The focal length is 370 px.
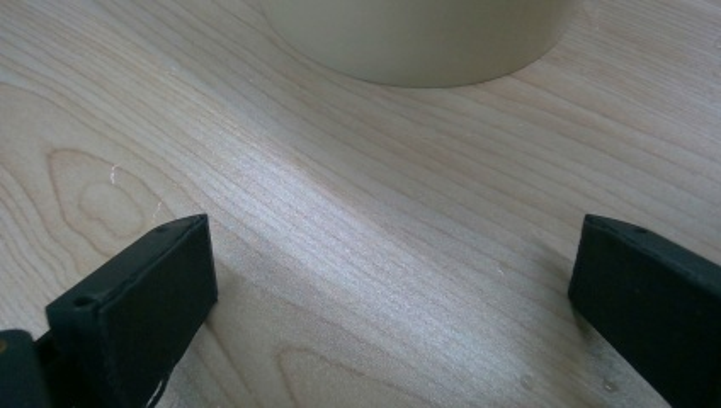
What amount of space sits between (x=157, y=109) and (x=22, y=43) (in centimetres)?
6.8

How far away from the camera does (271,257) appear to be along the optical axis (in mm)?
103

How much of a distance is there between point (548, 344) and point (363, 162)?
71 mm

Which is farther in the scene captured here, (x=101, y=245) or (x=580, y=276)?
(x=101, y=245)

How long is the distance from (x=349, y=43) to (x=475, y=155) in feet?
0.179

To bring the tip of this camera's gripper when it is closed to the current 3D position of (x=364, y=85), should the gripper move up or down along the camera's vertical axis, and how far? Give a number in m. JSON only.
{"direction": "up", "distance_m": 0.048}

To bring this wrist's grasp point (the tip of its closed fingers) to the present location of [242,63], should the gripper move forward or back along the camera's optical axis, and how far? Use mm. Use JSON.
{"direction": "forward", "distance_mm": 24}

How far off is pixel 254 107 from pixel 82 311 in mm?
89

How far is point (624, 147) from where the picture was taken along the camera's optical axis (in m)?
0.118

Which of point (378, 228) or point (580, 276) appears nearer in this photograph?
point (580, 276)

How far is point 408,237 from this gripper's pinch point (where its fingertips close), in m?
0.009

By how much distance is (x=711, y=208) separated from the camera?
0.108 metres

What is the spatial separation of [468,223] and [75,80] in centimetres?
14.7

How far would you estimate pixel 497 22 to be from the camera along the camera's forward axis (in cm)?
10.9

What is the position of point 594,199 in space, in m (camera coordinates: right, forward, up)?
(0.070, 0.110, 0.001)

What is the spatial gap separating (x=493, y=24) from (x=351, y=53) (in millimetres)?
45

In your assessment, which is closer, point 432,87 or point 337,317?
point 337,317

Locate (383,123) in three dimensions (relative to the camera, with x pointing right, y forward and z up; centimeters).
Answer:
(0.8, 12.4, 2.7)

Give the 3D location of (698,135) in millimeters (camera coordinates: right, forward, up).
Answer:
(111, 120, 22)

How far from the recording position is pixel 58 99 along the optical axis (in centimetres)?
13.0

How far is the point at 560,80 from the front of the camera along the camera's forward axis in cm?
13.1

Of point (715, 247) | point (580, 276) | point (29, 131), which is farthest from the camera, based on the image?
point (29, 131)

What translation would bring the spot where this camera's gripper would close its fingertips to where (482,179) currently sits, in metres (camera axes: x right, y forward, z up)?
(0.029, 0.001, 0.014)

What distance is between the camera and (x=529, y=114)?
0.125m

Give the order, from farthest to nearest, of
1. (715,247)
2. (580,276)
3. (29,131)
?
1. (29,131)
2. (715,247)
3. (580,276)

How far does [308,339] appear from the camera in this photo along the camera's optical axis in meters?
0.094

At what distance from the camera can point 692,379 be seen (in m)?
0.059
